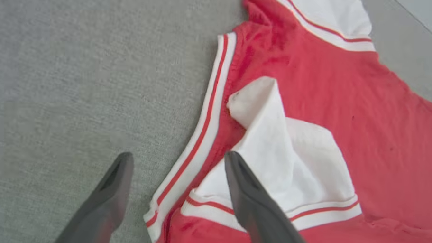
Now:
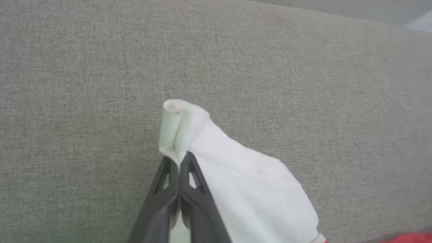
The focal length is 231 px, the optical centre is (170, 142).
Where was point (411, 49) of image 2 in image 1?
[416, 11]
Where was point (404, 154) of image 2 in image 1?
[403, 45]
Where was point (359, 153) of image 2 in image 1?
[378, 24]
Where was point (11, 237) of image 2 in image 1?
out of view
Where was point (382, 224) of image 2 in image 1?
[385, 64]
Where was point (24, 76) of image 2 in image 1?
out of view
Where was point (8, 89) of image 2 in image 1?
out of view
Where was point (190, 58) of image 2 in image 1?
out of view
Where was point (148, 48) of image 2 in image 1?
out of view
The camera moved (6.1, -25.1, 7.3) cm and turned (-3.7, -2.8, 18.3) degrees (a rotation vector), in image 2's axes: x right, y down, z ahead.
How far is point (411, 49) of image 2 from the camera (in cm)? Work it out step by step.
Same point in image 1: (416, 11)
Lens distortion: too large to triangulate
Estimated depth ≈ 24.2 cm
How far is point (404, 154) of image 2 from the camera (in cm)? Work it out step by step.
Same point in image 1: (403, 45)
Lens distortion: too large to triangulate
Estimated depth ≈ 19.4 cm
